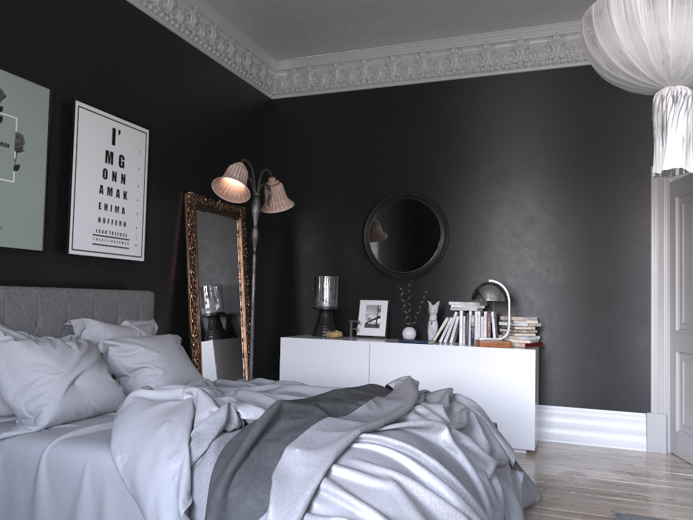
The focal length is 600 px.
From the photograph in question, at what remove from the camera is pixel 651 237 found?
211 inches

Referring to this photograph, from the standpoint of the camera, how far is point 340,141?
6.50 m

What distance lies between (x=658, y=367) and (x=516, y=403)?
53.5 inches

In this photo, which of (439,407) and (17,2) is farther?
(17,2)

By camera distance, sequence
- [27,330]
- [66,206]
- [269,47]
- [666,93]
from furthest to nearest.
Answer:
[269,47] > [66,206] > [27,330] > [666,93]

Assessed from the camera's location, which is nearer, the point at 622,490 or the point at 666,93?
the point at 666,93

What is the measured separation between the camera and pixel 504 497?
3.08 metres

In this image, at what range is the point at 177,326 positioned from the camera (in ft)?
17.2

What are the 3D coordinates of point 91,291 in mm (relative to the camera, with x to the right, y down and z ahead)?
(-1747, 133, 4103)

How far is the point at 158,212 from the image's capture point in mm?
4988

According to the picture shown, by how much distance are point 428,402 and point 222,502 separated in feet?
5.50

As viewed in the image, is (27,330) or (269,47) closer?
(27,330)

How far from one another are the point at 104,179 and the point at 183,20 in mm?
1770

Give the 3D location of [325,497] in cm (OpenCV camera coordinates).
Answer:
(-7, 82, 217)

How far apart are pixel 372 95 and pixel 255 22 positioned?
4.62ft

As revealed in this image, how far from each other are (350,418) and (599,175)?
3.92 meters

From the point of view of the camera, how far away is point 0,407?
10.2 ft

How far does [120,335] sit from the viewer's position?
4045mm

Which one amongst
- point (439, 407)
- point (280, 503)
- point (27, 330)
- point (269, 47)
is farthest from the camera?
point (269, 47)

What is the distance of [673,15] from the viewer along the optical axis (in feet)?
7.83

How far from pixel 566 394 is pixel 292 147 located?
3.82 metres

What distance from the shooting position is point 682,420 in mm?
5041

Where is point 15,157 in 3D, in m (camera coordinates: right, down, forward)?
(-2.02, -0.70, 3.65)
